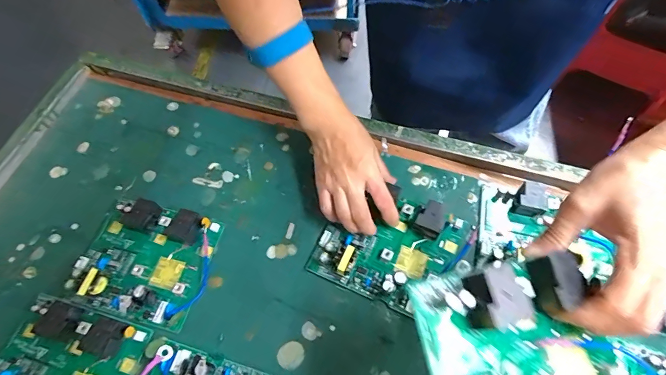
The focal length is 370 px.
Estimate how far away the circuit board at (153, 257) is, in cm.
37.5
